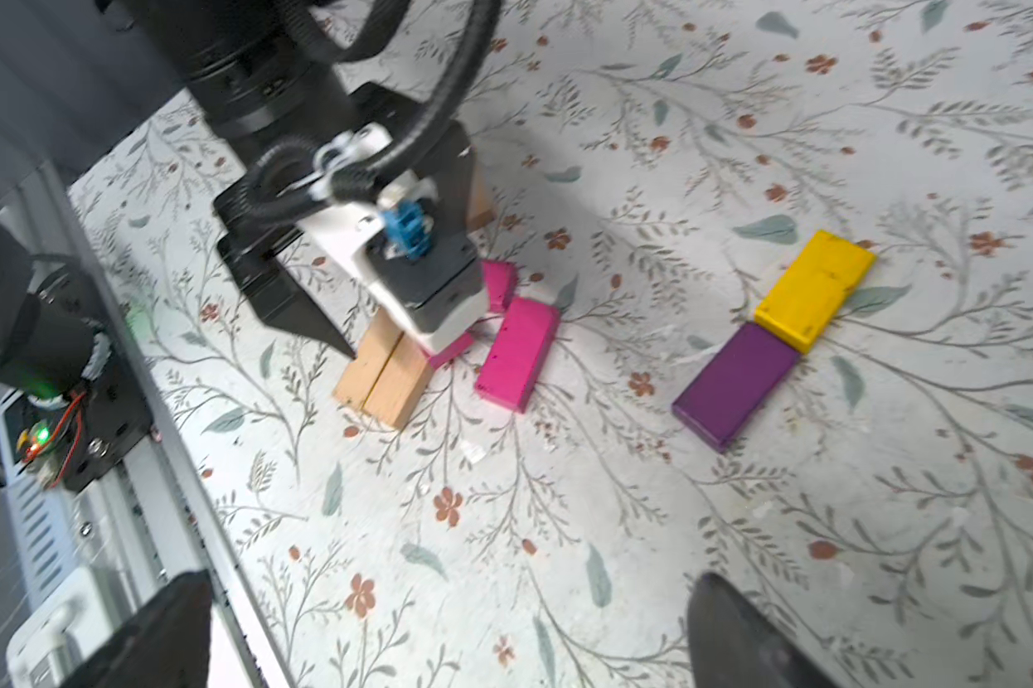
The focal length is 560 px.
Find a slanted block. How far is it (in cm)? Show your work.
Pixel: (513, 364)
Opposite edges: (496, 403), (539, 301)
Size in pixels = √((539 − 496)² + (403 − 301)²) = 111 px
Actual size ≈ 6.2 cm
Depth = focal length × actual size ÷ size in pixels = 560 × 6.2 ÷ 111 = 31.3 cm
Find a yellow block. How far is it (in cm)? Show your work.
Pixel: (795, 312)
Opposite edges: (777, 336), (847, 242)
Size in pixels = √((847 − 777)² + (336 − 242)²) = 117 px
Actual size ≈ 6.1 cm
Depth = focal length × actual size ÷ size in pixels = 560 × 6.1 ÷ 117 = 29.2 cm
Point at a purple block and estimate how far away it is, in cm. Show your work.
Pixel: (751, 364)
Opposite edges: (695, 432), (772, 335)
Size in pixels = √((772 − 695)² + (432 − 335)²) = 124 px
Actual size ≈ 6.2 cm
Depth = focal length × actual size ÷ size in pixels = 560 × 6.2 ÷ 124 = 28.0 cm
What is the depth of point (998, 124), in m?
0.31
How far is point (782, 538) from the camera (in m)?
0.25
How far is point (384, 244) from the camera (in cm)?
24.3
